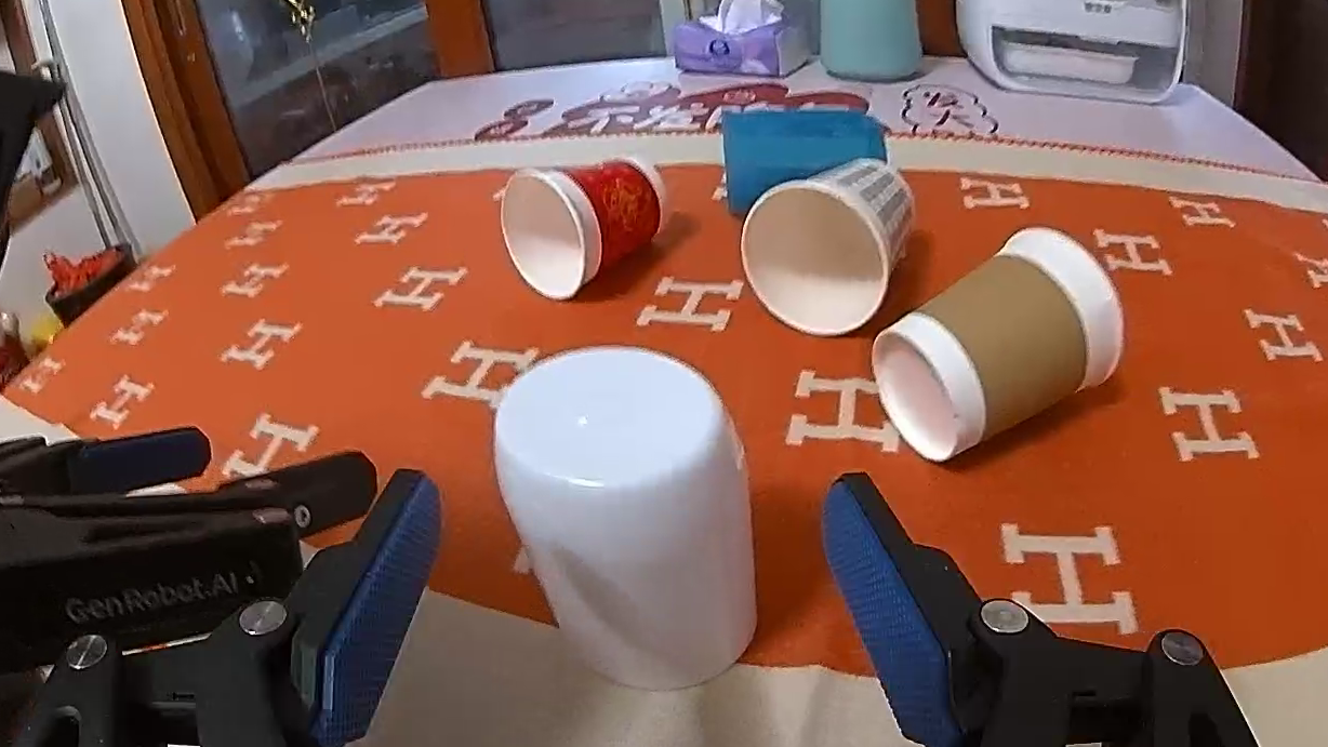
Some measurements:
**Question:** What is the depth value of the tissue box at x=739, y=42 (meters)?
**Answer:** Roughly 0.706 meters

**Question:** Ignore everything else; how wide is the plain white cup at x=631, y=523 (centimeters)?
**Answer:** Roughly 5.7 centimeters

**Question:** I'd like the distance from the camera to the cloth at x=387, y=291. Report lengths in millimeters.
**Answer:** Roughly 416 millimeters

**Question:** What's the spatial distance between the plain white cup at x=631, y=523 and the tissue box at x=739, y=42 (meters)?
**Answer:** Roughly 0.682 meters

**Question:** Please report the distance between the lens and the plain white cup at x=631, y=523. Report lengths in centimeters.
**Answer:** Roughly 13.8 centimeters

